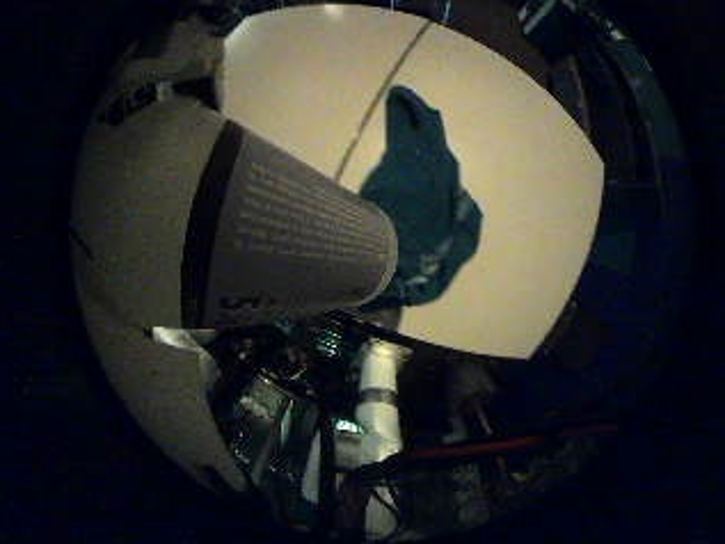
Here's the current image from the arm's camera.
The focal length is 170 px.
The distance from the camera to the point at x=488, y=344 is 42 cm.
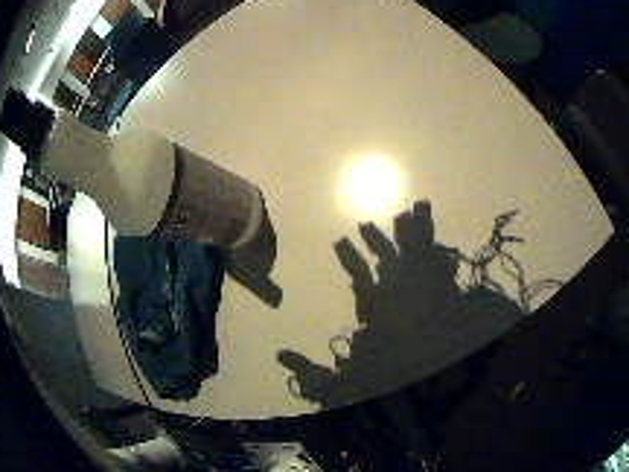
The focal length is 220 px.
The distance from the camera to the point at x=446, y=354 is 16 cm.
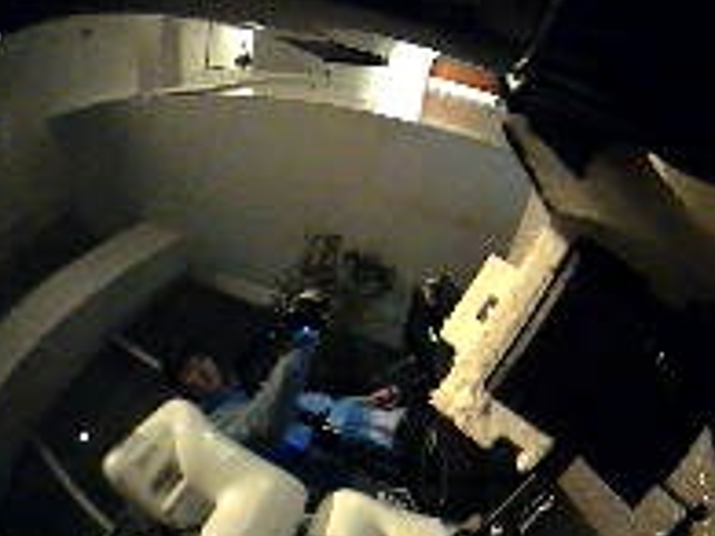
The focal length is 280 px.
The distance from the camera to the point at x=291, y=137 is 188 cm.
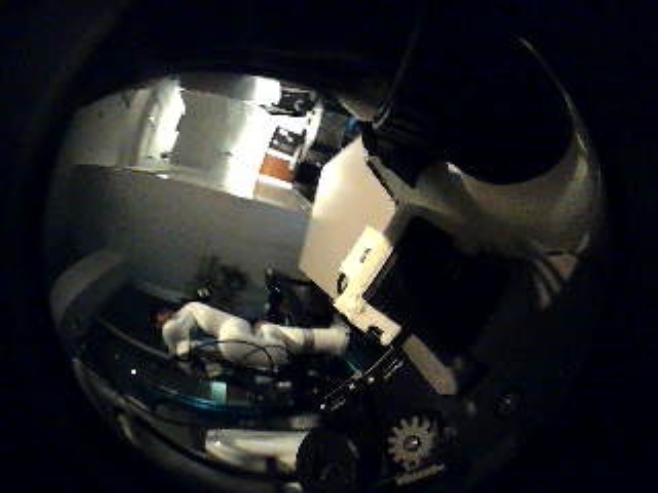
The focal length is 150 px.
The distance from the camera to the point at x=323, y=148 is 206 cm.
